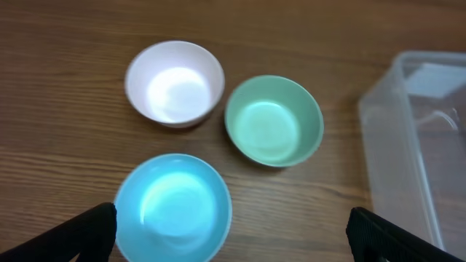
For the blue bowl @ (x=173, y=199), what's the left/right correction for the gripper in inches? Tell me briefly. 2.9 in left to line up with the blue bowl @ (x=173, y=199).
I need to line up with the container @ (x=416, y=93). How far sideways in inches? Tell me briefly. Roughly 10.4 in right.
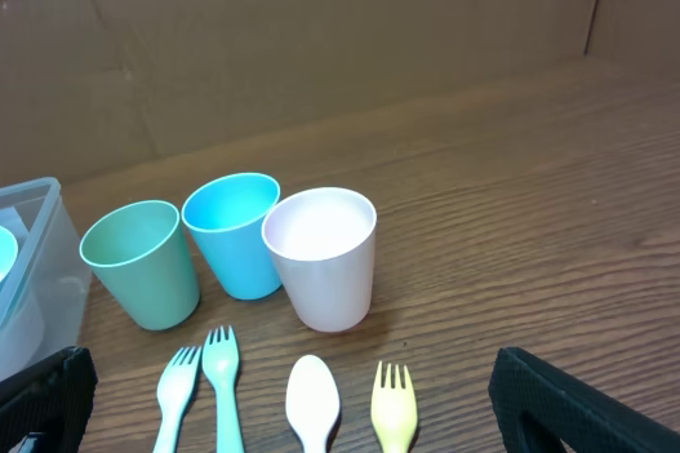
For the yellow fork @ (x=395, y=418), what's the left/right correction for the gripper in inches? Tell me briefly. 2.4 in right to line up with the yellow fork @ (x=395, y=418).
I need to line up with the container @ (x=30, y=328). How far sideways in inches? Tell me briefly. Roughly 7.0 in left.
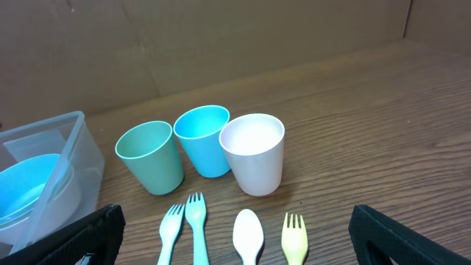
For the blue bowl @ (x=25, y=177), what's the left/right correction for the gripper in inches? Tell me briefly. 12.2 in left to line up with the blue bowl @ (x=25, y=177).
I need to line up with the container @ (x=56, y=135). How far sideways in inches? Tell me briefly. Roughly 11.1 in left.
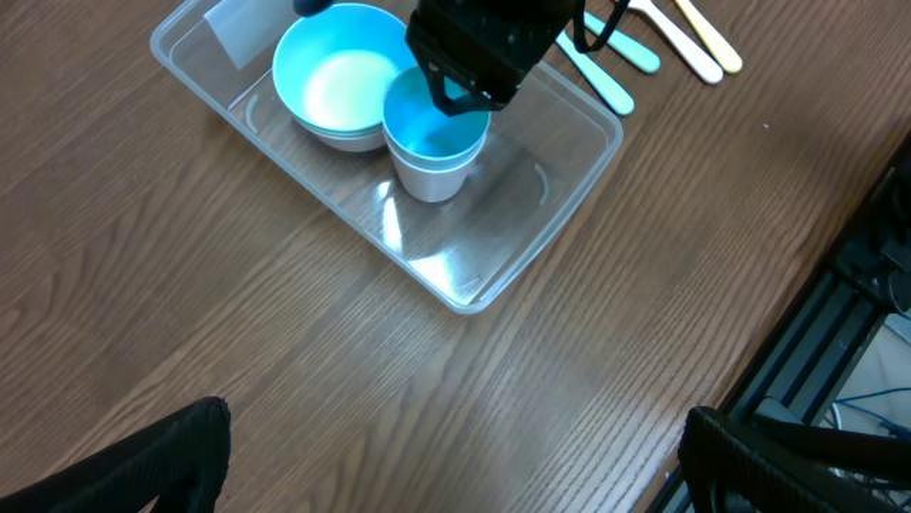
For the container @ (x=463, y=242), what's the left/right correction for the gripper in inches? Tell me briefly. 0.2 in right to line up with the container @ (x=463, y=242).
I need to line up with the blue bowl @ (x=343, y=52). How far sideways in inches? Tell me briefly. Roughly 4.1 in left.
